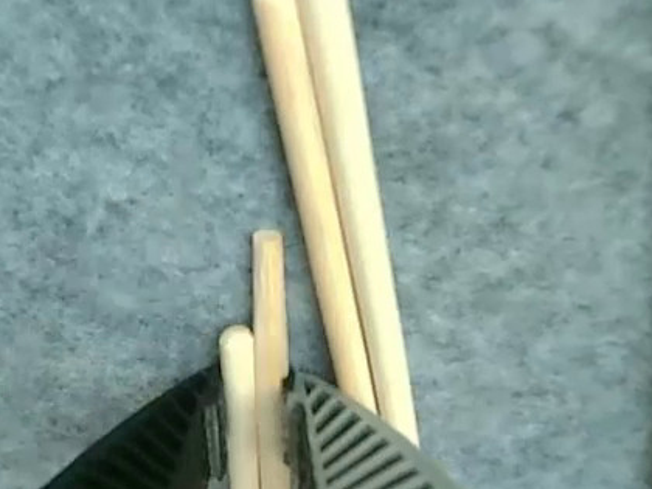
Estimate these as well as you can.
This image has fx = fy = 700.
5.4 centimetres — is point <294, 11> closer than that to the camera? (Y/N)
N

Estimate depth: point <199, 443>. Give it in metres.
0.106 metres

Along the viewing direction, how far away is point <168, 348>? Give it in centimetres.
11.2 centimetres

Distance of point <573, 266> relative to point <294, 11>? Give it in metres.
0.052 metres

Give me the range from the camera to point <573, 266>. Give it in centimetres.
10.2 centimetres

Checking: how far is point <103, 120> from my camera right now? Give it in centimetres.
9.2 centimetres

